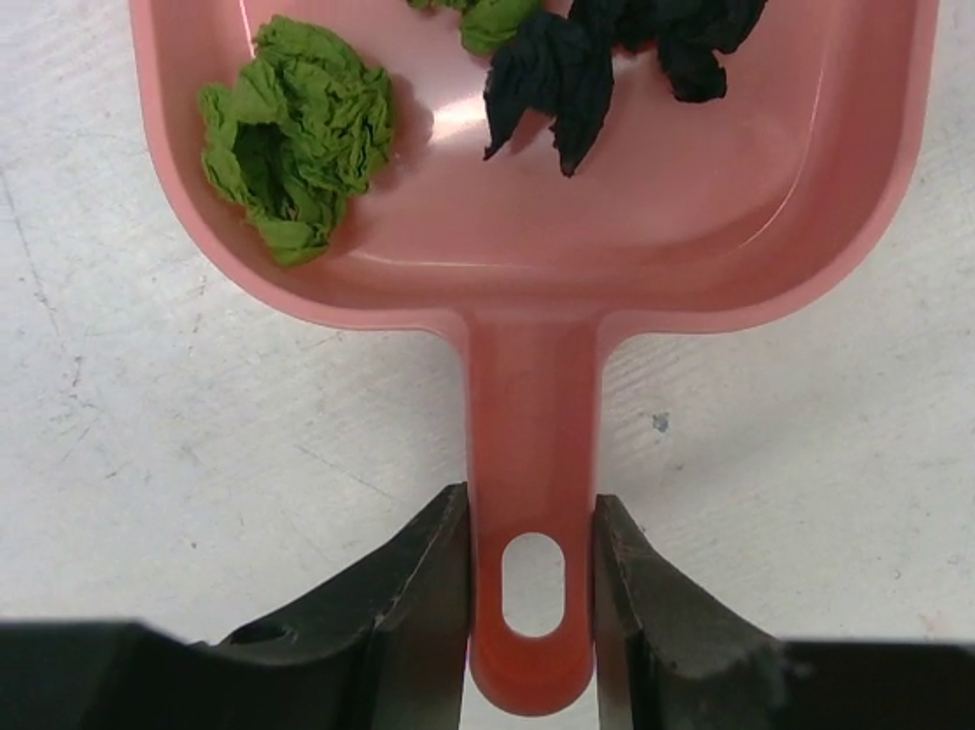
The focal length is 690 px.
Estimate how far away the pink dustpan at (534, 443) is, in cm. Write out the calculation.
Actual size ~ 12.5 cm
Endpoints: (534, 125), (534, 713)
Size in pixels = 713 - 125 = 588 px
Distance from the camera = focal length * actual size / size in pixels = 690 * 12.5 / 588 = 14.7 cm
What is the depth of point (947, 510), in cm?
19.3
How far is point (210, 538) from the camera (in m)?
0.180
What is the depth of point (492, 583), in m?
0.140
